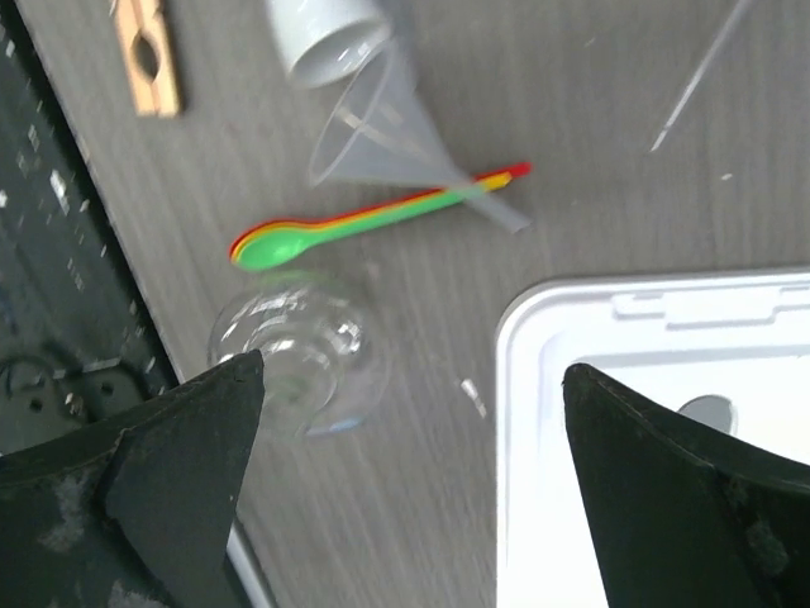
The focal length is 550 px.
(1) Sharing only one half of the picture, right or left, which half would mostly show the white tray near (789, 341)?
Solution: right
(2) For the white tray near (789, 341) to come early in a sideways sweep across the picture, which side should the sweep start on, left or right?
Solution: right
